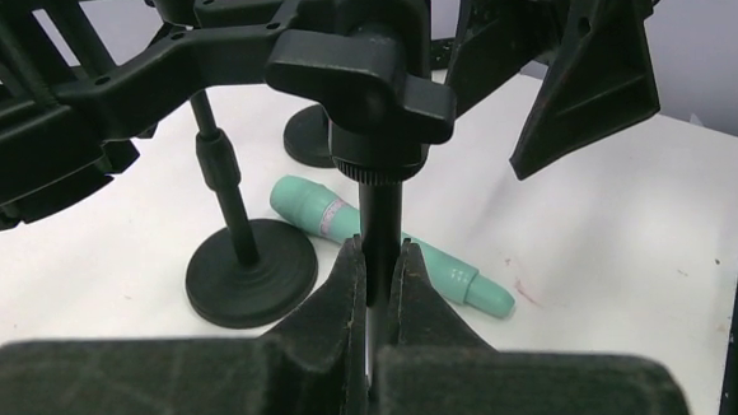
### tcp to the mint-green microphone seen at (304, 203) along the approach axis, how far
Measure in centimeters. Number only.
19.5

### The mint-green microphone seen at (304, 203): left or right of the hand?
left

